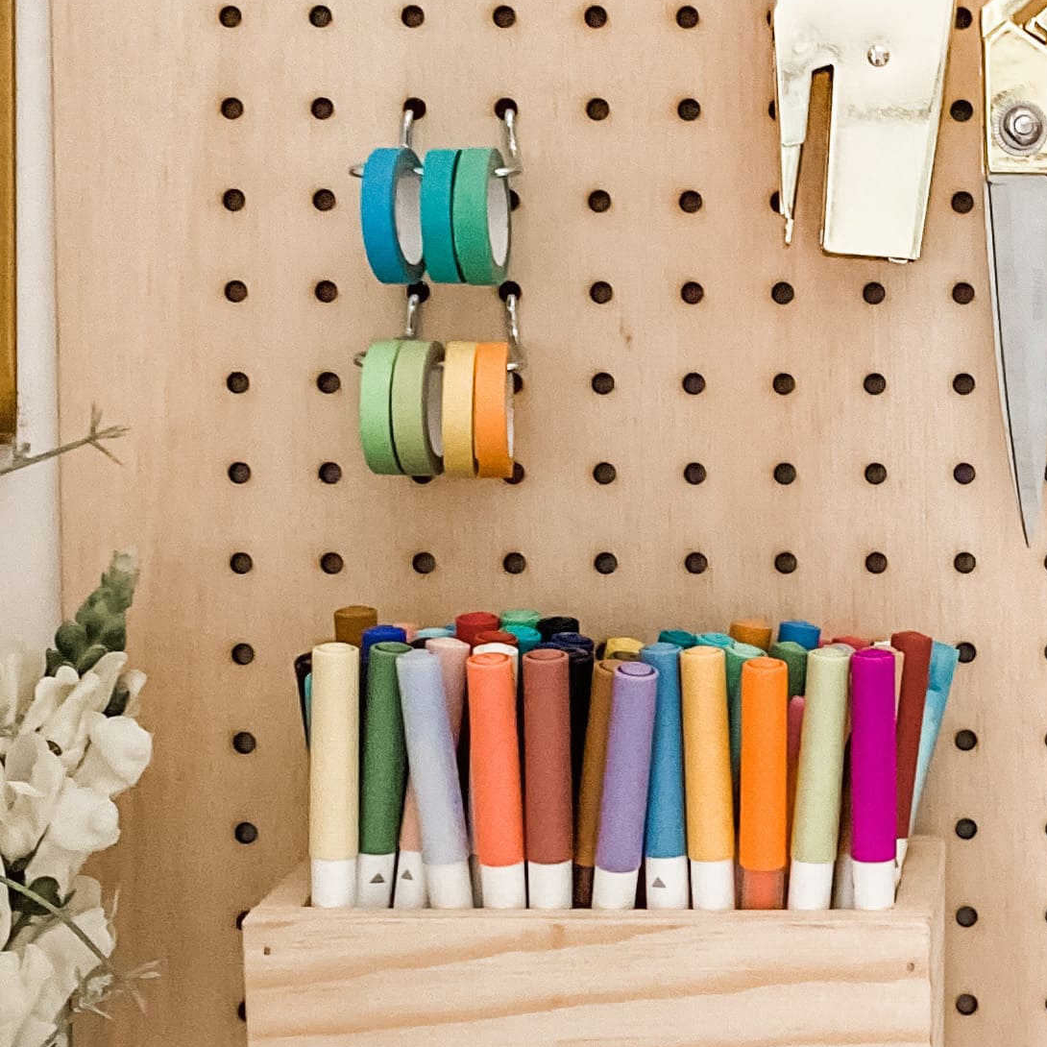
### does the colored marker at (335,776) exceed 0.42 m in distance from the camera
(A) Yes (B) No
(A)

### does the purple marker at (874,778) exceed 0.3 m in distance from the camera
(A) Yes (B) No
(A)

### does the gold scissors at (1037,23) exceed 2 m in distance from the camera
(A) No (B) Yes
(A)

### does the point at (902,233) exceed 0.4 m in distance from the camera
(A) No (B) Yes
(B)

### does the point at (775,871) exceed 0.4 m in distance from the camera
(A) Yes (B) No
(A)

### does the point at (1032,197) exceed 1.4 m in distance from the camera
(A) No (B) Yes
(A)

